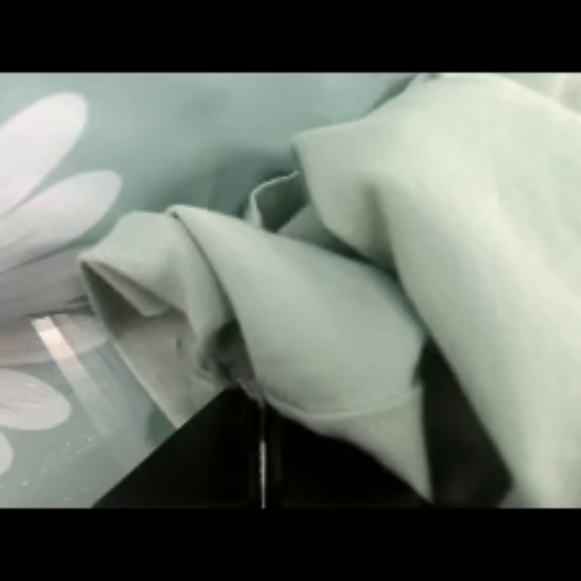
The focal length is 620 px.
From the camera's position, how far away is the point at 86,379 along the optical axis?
0.168 m

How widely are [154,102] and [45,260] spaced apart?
0.043 metres

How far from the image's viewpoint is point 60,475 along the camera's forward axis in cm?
18.0

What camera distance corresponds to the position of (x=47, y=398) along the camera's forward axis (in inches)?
6.38

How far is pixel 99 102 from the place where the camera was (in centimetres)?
13.1

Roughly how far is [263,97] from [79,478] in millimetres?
122

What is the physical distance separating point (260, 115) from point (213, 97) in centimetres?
1.6

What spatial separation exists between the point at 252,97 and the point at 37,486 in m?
0.122

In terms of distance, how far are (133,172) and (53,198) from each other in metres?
0.020

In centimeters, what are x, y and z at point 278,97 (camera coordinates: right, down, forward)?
(0.2, -5.3, 16.3)

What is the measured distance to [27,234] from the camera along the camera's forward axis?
0.135m

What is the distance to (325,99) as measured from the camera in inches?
6.79

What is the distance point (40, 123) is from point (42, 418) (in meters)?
0.079

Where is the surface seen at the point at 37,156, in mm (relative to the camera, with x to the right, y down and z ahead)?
(-48, -30, 128)

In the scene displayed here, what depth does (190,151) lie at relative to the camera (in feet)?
0.503

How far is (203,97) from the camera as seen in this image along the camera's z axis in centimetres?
14.8

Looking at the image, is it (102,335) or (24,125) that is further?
(102,335)

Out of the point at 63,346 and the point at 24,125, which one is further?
the point at 63,346

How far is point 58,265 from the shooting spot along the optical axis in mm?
144

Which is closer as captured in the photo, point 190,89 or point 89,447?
point 190,89

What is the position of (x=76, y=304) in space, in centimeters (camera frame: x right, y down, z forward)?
(-4.8, 0.1, 15.3)
